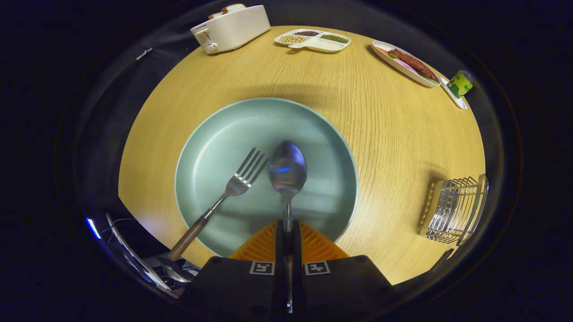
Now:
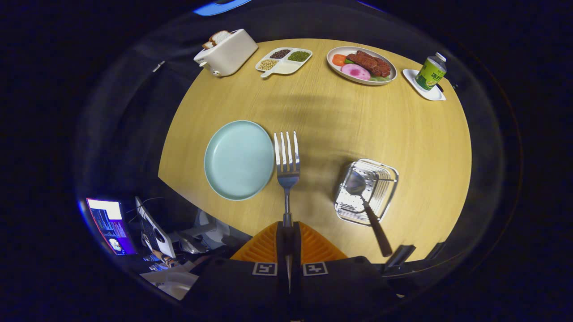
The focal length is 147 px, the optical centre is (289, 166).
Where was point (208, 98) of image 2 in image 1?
[193, 78]
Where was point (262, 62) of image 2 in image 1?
[283, 37]
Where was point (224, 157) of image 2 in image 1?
[218, 178]
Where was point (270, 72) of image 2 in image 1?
[301, 45]
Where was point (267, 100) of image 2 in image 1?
[303, 77]
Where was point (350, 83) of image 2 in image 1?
[406, 79]
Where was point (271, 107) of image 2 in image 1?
[314, 87]
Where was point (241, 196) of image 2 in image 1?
hidden
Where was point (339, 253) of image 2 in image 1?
on the gripper
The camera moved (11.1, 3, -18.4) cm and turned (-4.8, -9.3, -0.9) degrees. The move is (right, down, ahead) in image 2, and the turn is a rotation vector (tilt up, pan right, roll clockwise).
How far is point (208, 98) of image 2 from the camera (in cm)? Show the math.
Same point in image 1: (193, 78)
Lens distortion: too large to triangulate
Depth by eye ≈ 41.1 cm
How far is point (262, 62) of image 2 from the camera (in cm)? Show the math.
Same point in image 1: (283, 37)
Lens distortion: too large to triangulate
Depth by eye ≈ 35.9 cm
